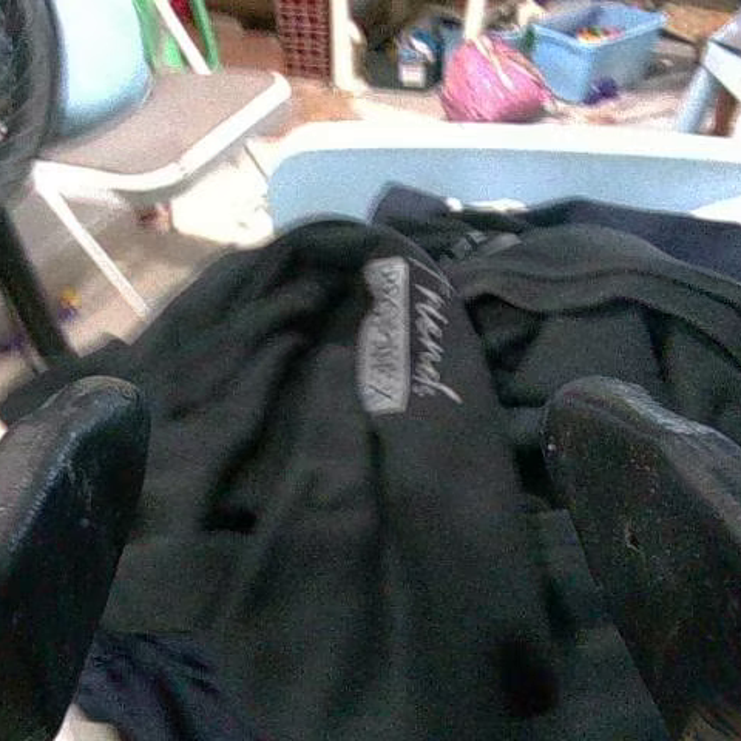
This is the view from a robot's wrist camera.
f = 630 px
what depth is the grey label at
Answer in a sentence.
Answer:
Its depth is about 214 millimeters.
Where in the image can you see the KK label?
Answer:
I don't see any KK label in this image.
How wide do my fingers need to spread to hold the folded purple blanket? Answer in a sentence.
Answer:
I can't answer that: there isn't a folded purple blanket in the photo.
